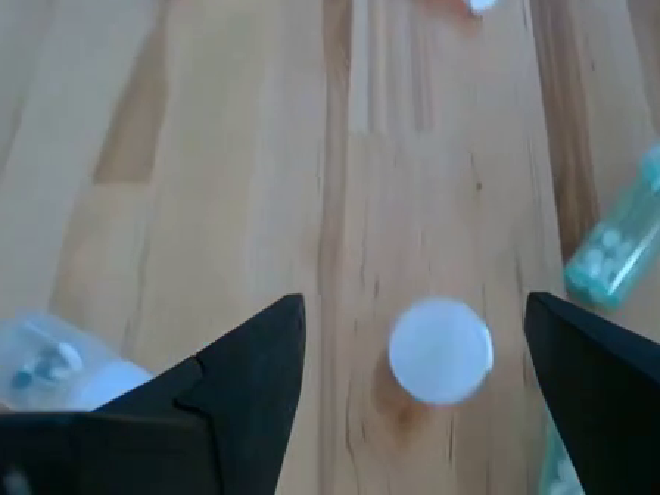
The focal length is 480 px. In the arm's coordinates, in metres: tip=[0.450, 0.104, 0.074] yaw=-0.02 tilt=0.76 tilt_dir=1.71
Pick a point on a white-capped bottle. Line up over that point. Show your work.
White-capped bottle: at (441, 351)
Spot straight below the gripper: (428, 328)
Gap right in the image ≈ 0.003 m
Gap up in the image ≈ -0.006 m
Image right, in the arm's axes = (cos(yaw), sin(yaw)) = (cos(-0.02), sin(-0.02)) = (1.000, -0.020)
Image up, in the arm's axes = (-sin(yaw), cos(yaw)) = (0.020, 1.000)
Move = gap right · image right + gap up · image up = 0.003 · (1.000, -0.020) + (-0.006) · (0.020, 1.000) = (0.003, -0.006) m
Goal = tip + move = (0.450, 0.104) + (0.003, -0.006) = (0.453, 0.098) m
Distance to move = √(0.003² + (-0.006)²) = 0.007 m
Lined up already (within 0.02 m)? 0.007 < 0.02, so yes
